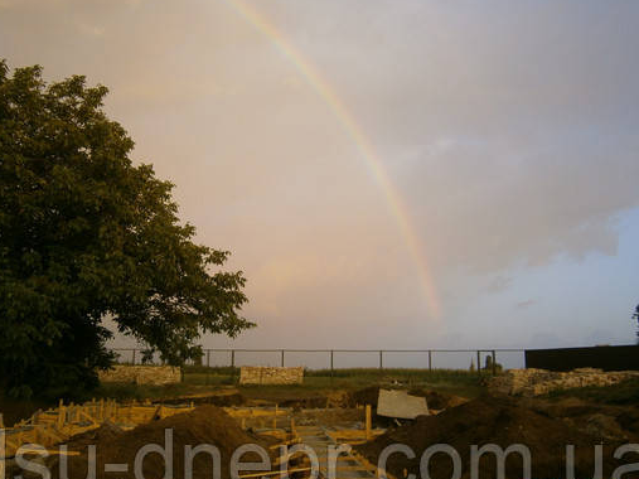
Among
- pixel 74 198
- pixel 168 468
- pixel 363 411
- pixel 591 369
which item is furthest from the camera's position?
pixel 591 369

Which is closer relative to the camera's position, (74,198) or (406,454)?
(406,454)

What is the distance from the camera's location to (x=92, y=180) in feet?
69.9

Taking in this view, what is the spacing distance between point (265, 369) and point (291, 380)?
1.81 m

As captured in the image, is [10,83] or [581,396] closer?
[10,83]

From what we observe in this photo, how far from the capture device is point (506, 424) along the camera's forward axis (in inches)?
492

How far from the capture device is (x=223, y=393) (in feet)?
98.3

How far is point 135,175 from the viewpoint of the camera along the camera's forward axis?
23369 millimetres

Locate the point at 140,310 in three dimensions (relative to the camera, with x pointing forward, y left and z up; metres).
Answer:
(24.07, 7.43, -2.96)

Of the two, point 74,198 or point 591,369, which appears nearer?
point 74,198

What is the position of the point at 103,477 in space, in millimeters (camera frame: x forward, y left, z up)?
(9782, 3677, -4054)

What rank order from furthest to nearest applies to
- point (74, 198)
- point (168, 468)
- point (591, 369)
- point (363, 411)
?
point (591, 369)
point (363, 411)
point (74, 198)
point (168, 468)

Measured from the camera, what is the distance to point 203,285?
2374 centimetres

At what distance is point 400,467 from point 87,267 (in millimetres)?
12596

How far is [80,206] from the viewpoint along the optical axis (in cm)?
2088

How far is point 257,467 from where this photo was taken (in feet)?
37.5

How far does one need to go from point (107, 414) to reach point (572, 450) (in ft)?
44.9

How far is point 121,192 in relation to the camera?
22.3 meters

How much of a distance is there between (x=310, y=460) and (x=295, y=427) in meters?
6.42

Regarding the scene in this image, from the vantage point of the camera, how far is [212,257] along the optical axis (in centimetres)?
2452

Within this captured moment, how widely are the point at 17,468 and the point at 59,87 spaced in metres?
17.0

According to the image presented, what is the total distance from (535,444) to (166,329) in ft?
52.4

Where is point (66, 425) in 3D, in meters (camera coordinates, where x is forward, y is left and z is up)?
(15.39, 6.81, -5.00)
